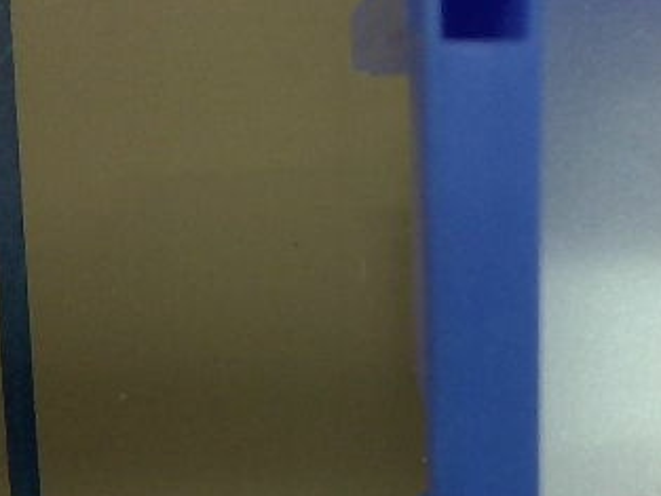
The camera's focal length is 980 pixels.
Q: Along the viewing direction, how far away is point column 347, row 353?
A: 33.6 cm
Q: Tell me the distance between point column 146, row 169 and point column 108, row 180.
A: 1.3 cm
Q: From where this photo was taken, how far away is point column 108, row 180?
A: 32.8 cm
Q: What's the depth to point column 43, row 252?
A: 33.3 cm
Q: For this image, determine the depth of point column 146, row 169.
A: 32.7 cm
